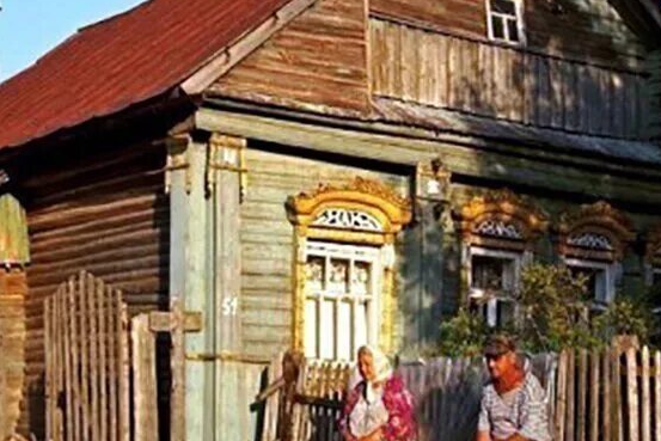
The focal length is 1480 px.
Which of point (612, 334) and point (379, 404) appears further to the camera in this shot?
point (612, 334)

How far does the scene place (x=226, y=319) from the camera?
1386 cm

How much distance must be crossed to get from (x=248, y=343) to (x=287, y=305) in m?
0.63

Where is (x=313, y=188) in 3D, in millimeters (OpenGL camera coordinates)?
(-171, 325, -14994)

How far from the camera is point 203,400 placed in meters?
13.7

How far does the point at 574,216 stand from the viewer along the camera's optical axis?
1723 centimetres

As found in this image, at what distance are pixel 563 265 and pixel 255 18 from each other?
4.86 metres

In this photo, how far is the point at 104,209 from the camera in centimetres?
1526

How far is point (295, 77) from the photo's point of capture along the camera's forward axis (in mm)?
14701

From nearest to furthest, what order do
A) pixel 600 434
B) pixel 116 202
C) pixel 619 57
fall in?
pixel 600 434, pixel 116 202, pixel 619 57

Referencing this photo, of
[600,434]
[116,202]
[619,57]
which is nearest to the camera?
[600,434]

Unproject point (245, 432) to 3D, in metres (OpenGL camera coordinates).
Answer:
(-0.80, -1.99, -13.88)

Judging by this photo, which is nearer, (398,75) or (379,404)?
(379,404)

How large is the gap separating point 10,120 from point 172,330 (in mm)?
6002

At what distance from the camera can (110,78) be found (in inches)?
650

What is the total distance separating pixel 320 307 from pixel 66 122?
3.25m

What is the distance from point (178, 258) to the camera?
13.9 metres

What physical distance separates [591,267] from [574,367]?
650 centimetres

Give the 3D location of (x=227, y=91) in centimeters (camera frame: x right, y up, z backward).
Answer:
(-97, 122, -1397)

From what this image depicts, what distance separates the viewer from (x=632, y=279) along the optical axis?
17.9 metres

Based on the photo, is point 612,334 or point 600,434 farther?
point 612,334

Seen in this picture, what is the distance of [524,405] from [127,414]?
3.92 meters

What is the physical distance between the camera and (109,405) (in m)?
13.1
